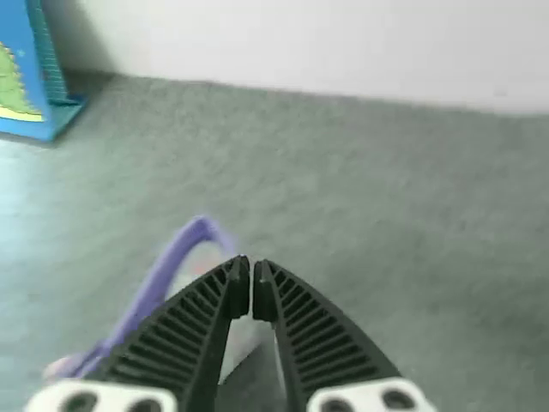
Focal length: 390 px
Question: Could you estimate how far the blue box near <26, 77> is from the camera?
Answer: 48.1 cm

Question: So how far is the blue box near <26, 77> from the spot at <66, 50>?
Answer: 9.5 cm

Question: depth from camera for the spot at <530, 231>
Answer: 35.9 cm

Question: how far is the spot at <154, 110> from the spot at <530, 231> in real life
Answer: 46.5 cm

